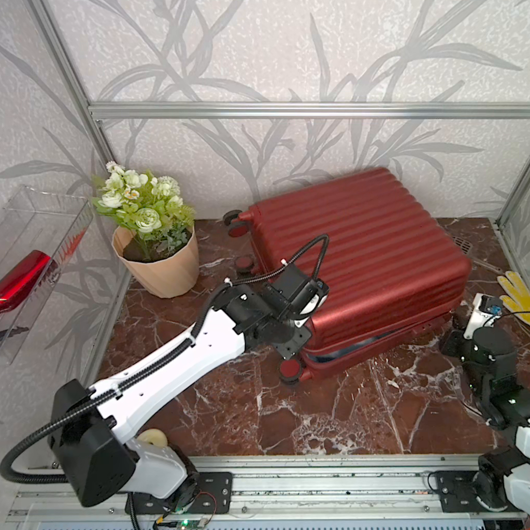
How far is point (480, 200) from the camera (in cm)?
121.7
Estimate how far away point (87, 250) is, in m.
1.001
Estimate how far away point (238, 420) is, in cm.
84.4
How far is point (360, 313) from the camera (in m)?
0.780
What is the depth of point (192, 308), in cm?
102.8
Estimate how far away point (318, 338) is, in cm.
76.5
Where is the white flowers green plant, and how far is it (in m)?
(161, 220), 0.870 m
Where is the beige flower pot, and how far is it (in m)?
(164, 265), 0.912 m
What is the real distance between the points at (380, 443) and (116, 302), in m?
0.805
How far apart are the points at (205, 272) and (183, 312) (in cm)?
13.5
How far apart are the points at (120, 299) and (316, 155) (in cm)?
69.2
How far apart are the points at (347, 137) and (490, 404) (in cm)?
73.7
